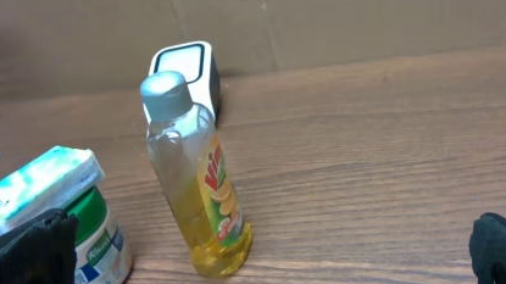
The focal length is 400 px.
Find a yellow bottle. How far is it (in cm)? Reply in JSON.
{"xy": [184, 149], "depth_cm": 26.9}
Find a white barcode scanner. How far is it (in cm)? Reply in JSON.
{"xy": [187, 57], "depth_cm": 54.6}
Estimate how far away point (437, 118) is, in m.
0.443
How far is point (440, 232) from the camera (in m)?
0.306
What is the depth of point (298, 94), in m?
0.565
